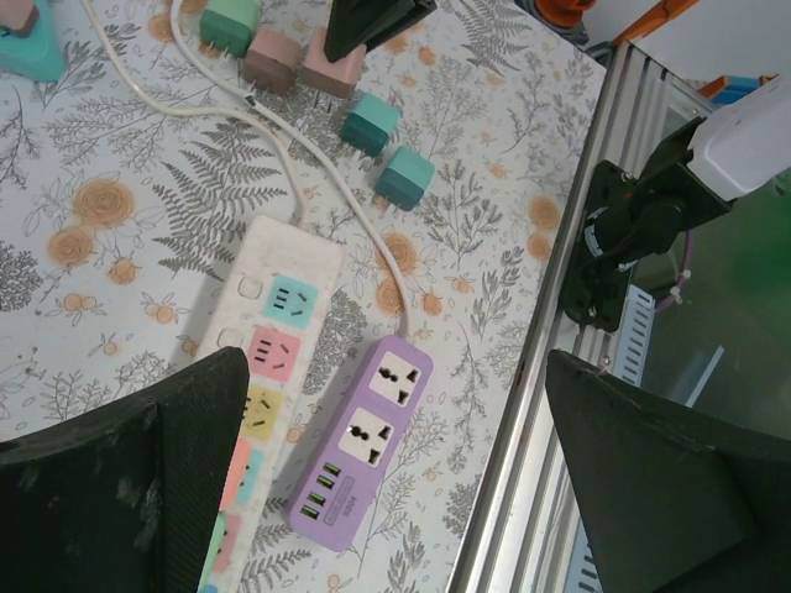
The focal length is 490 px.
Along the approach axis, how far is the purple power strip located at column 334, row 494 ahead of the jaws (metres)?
Approximately 0.031 metres.

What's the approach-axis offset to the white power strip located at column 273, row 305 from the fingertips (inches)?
Approximately 5.7 inches.

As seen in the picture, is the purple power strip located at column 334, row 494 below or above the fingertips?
Below.

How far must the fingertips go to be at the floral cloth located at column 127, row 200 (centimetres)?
Approximately 31.9 centimetres.

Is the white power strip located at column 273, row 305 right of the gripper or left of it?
Left.

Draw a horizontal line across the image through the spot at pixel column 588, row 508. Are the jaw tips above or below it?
Above.

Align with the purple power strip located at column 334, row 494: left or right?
Left.

